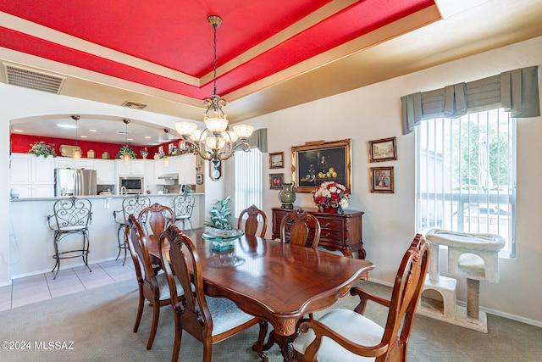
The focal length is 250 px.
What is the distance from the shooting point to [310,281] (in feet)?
4.98

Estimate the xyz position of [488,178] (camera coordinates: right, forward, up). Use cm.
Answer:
(227, 259, 3)

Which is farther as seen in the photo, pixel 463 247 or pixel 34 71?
pixel 34 71

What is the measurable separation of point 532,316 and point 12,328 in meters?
4.85

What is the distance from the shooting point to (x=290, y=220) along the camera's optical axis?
3.64 meters

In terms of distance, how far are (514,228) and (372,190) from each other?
1421 mm

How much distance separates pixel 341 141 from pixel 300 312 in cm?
287

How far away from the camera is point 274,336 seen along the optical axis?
1872 mm

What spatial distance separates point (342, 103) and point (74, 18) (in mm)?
3223

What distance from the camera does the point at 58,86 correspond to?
3.30 m

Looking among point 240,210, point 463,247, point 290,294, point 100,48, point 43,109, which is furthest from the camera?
point 240,210

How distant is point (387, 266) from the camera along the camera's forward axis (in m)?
3.24

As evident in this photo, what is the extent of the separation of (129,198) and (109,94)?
6.00 ft

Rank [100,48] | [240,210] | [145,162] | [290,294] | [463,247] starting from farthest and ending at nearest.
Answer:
1. [145,162]
2. [240,210]
3. [100,48]
4. [463,247]
5. [290,294]

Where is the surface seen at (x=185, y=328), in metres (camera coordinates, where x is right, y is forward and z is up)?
(-0.57, 1.67, -0.99)

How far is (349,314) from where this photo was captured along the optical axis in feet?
5.29

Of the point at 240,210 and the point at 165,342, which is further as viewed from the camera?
the point at 240,210

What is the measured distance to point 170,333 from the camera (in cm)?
221

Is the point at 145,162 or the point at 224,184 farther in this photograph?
the point at 145,162

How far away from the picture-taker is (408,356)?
6.30 ft

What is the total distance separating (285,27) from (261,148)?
2.47 meters

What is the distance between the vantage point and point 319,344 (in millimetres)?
1227

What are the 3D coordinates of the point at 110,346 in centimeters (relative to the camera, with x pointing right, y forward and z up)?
(-132, 204, -136)
